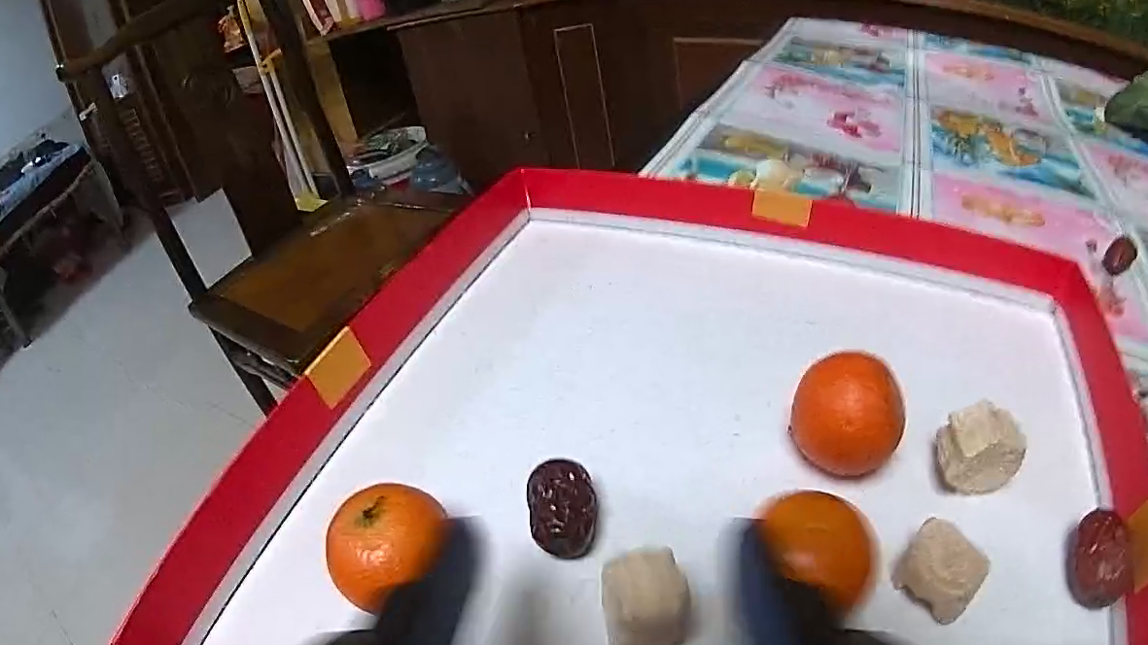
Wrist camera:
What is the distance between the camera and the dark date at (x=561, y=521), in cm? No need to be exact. 15 centimetres
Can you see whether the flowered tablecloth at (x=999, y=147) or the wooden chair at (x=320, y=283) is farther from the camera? the wooden chair
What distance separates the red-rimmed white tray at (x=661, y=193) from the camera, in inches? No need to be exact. 10 inches
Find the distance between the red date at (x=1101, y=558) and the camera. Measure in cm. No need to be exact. 11 centimetres
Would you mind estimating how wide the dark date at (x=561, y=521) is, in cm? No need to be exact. 2 centimetres
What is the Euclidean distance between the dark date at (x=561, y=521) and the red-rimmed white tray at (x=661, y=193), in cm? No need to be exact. 16 centimetres
